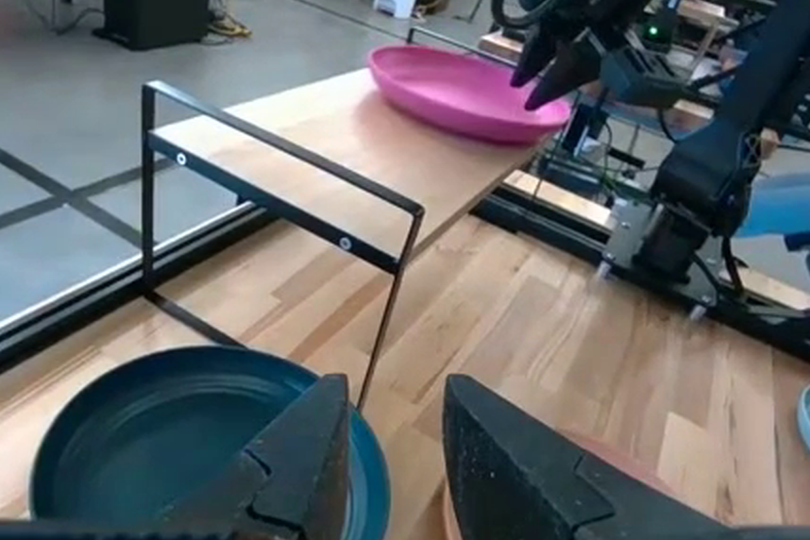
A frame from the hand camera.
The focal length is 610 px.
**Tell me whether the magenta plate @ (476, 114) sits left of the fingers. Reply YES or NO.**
NO

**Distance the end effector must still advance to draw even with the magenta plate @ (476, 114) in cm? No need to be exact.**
Still 43 cm.

